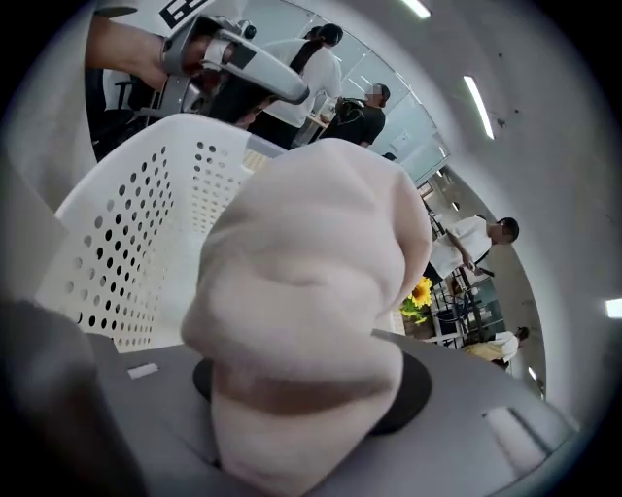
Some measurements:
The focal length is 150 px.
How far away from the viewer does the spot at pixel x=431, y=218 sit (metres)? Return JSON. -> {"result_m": 2.47}
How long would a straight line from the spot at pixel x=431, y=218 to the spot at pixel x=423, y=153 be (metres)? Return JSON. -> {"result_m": 1.73}
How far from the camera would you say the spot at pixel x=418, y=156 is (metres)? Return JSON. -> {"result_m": 2.74}
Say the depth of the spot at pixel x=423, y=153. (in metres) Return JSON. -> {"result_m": 2.66}
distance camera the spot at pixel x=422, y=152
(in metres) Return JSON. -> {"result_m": 2.64}
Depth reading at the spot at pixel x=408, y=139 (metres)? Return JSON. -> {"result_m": 2.43}
